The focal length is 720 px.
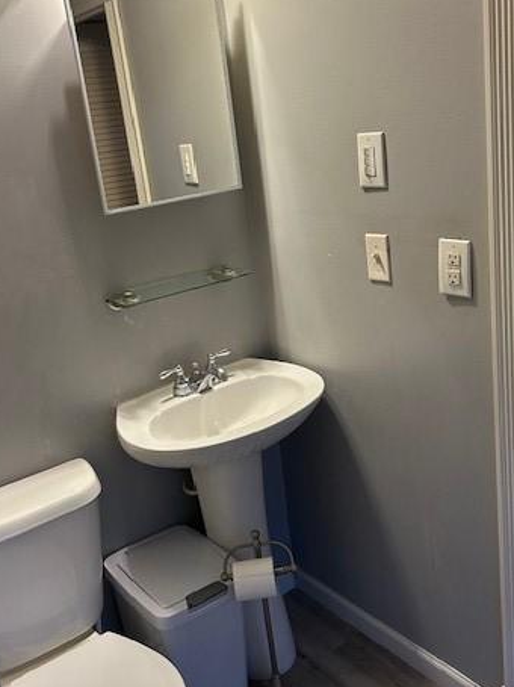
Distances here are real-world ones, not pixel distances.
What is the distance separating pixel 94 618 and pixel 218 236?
1056 mm

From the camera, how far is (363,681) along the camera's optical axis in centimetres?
198

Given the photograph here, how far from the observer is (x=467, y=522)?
5.57ft

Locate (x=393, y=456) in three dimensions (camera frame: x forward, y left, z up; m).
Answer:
(1.85, -0.35, -0.29)

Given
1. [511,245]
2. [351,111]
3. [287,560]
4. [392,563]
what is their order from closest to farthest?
[511,245], [351,111], [392,563], [287,560]

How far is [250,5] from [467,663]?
1765 mm

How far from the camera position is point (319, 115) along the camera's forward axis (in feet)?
5.68

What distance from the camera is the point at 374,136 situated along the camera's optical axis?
5.24ft

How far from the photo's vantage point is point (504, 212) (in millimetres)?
1363

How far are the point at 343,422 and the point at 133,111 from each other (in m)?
0.99

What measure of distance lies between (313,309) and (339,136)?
48cm

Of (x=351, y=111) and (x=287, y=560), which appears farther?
(x=287, y=560)

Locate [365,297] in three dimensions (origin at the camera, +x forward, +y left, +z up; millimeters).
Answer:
(1783, -268, 115)

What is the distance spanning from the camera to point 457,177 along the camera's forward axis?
57.3 inches

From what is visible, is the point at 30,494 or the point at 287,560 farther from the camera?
the point at 287,560

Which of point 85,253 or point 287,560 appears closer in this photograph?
point 85,253

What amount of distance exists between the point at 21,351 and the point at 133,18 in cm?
87

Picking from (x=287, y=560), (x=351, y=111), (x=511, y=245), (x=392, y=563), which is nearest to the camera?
(x=511, y=245)

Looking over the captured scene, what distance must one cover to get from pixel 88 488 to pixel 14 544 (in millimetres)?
205

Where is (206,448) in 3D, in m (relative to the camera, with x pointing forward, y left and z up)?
(1.64, 0.12, -0.24)

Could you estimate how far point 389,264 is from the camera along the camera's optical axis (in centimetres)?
168

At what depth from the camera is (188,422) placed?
1.92 metres

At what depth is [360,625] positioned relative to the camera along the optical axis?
2146mm
